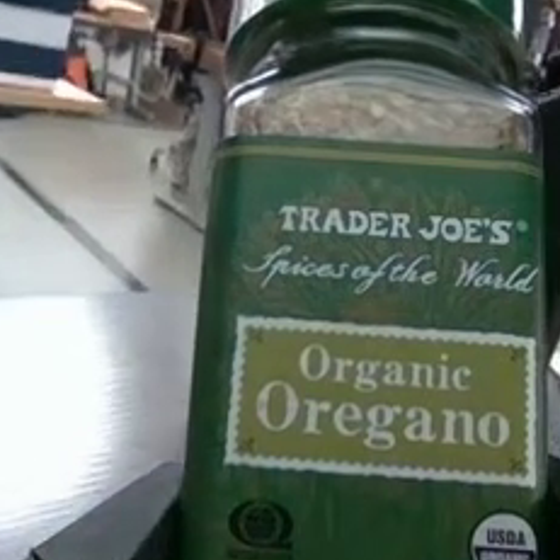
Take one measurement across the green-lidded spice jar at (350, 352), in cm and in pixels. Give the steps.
Real span ≈ 4.1 cm
Edge pixels: (197, 352), (544, 352)
Span in the image = 544 - 197 = 347 px
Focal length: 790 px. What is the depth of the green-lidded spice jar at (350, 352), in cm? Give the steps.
Distance from the camera = focal length · real span / span in the image = 790 · 4.1 / 347 = 9.3 cm
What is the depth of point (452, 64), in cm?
10.2
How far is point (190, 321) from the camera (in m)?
0.435
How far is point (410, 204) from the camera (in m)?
0.098
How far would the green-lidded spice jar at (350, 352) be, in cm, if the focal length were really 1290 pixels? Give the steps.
Distance from the camera = focal length · real span / span in the image = 1290 · 4.1 / 347 = 15.2 cm
